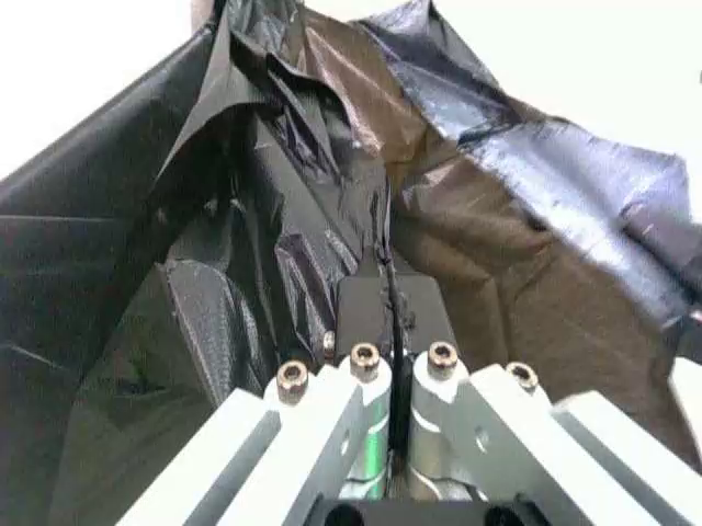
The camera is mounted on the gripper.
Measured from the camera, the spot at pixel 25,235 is 21.0 centimetres away.
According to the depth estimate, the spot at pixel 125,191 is 24.5 centimetres from the camera.
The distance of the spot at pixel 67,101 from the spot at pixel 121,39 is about 4.6 centimetres.
